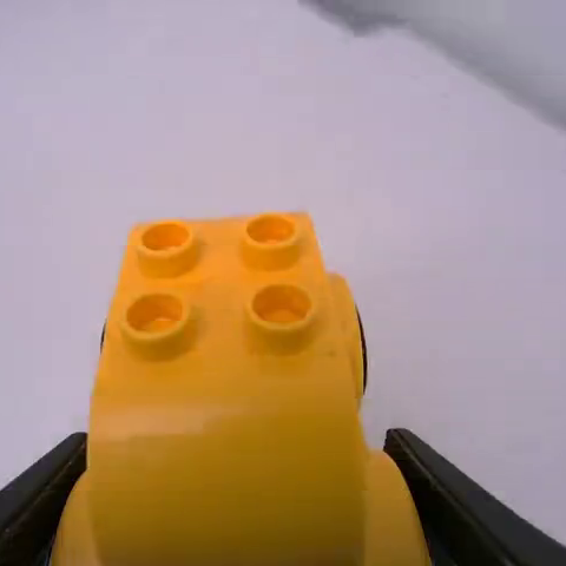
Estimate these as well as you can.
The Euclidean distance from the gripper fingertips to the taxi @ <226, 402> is 4.3 centimeters.
